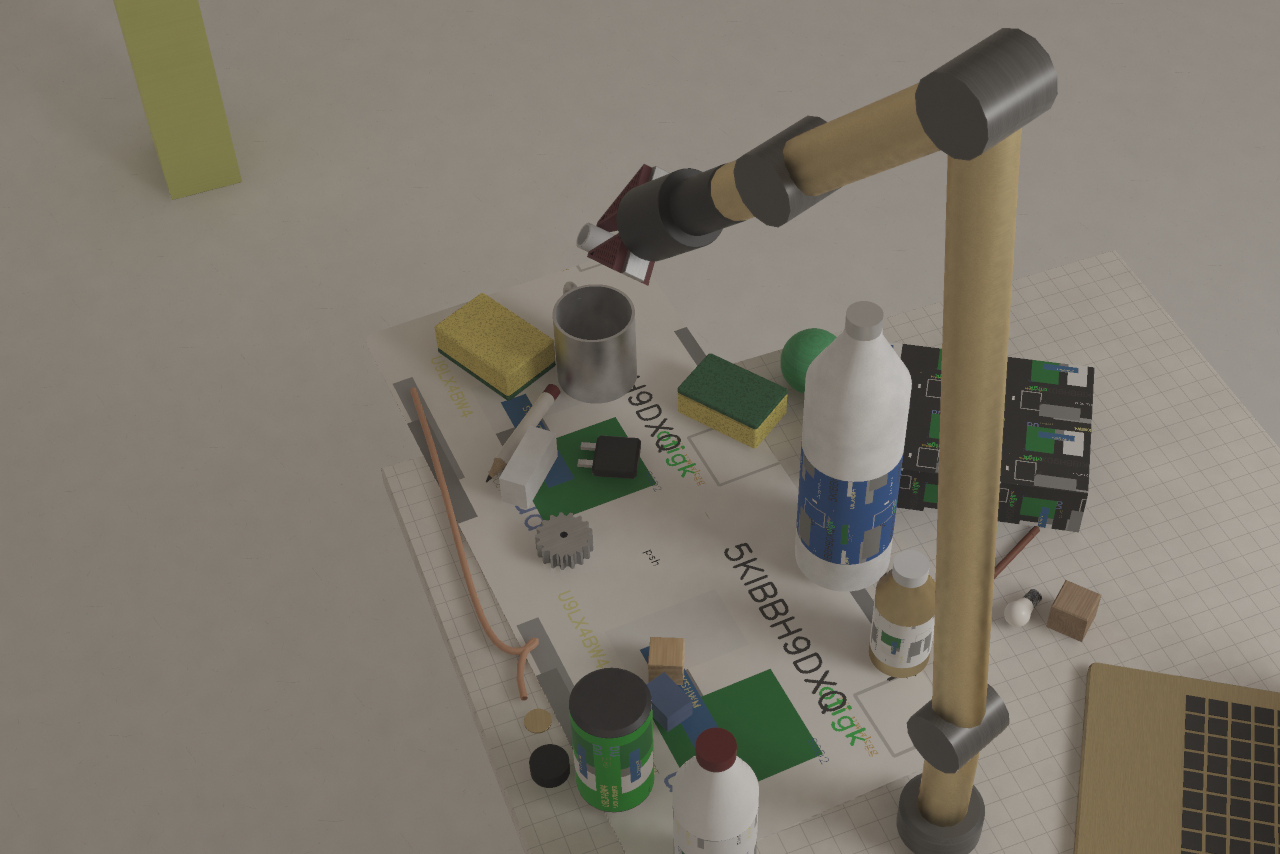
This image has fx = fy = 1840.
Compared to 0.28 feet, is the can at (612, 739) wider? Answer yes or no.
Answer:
No
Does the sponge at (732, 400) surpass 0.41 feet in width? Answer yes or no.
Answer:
No
